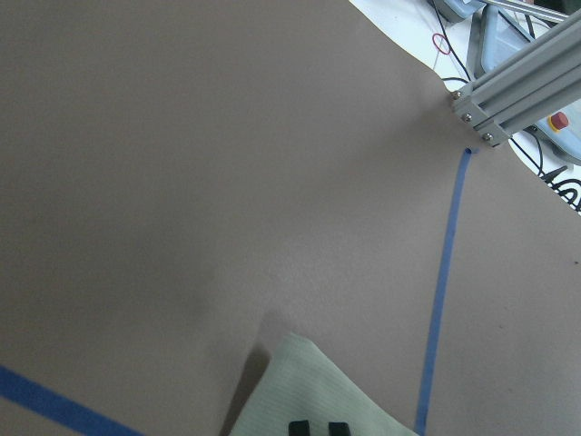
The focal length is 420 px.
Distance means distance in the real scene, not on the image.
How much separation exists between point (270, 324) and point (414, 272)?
0.136m

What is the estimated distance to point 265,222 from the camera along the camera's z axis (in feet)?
0.909

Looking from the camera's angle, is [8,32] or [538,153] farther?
[538,153]

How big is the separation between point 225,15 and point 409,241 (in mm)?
227

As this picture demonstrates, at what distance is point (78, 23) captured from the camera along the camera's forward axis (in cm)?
25.7

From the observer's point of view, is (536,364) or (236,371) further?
(536,364)

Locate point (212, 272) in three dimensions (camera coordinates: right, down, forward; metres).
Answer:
(-0.046, 0.030, 0.247)

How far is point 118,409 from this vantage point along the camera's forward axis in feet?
0.651

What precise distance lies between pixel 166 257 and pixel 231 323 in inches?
2.07

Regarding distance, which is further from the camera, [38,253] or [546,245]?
[546,245]

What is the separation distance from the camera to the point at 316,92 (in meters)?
0.345

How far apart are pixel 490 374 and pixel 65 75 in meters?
0.366

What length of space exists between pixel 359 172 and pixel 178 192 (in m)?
0.152

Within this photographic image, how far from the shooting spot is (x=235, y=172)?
27.8 cm

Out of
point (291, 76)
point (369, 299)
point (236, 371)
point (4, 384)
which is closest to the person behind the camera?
point (4, 384)

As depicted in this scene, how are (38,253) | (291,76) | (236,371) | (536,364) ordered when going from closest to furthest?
(38,253)
(236,371)
(291,76)
(536,364)

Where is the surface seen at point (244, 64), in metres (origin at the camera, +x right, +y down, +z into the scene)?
(-0.034, -0.116, 0.315)

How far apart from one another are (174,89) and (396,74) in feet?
0.757

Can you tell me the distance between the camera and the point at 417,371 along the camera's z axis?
0.977ft

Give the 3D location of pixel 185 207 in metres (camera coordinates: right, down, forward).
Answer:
(-0.063, -0.008, 0.252)

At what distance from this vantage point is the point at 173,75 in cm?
27.9

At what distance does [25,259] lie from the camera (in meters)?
0.201

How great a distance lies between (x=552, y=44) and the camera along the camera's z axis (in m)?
0.350
